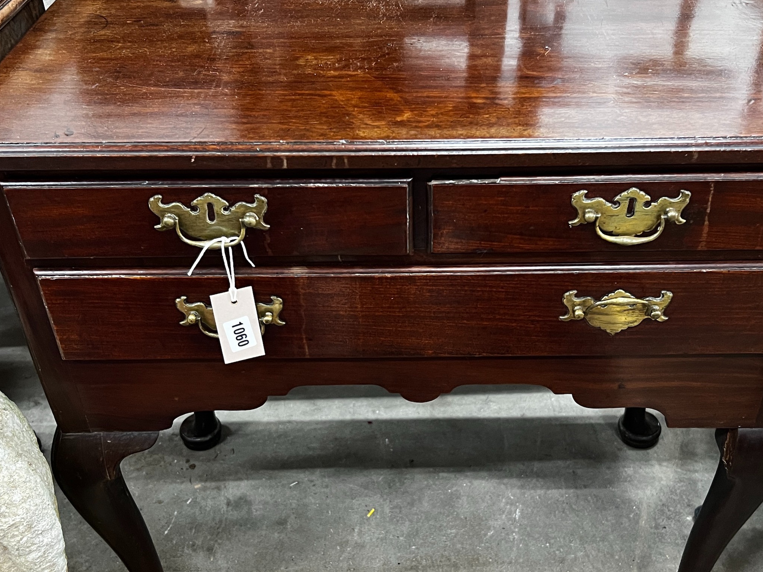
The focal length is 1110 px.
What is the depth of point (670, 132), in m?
0.866
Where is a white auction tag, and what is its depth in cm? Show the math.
Location: (238, 325)
Edges: (226, 292), (245, 359)
Span in the image = √((245 - 226)² + (359 - 292)²) = 70 px
Physical span ≈ 5.9 cm
Depth = focal length · physical span / span in the image = 1110 · 5.9 / 70 = 93.6 cm
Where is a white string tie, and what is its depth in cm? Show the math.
Location: (225, 259)
Edges: (215, 237), (235, 301)
Span in the image = √((235 - 215)² + (301 - 237)²) = 67 px
Physical span ≈ 5.5 cm
Depth = focal length · physical span / span in the image = 1110 · 5.5 / 67 = 91.1 cm
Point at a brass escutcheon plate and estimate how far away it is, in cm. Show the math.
Location: (628, 215)
Edges: (568, 222), (680, 214)
Span in the image = √((680 - 568)² + (222 - 214)²) = 112 px
Physical span ≈ 9.0 cm
Depth = focal length · physical span / span in the image = 1110 · 9.0 / 112 = 89.2 cm
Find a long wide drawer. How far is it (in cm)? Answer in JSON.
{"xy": [436, 310], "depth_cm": 94.8}
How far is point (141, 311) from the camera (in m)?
0.942
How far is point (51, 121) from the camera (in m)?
0.890
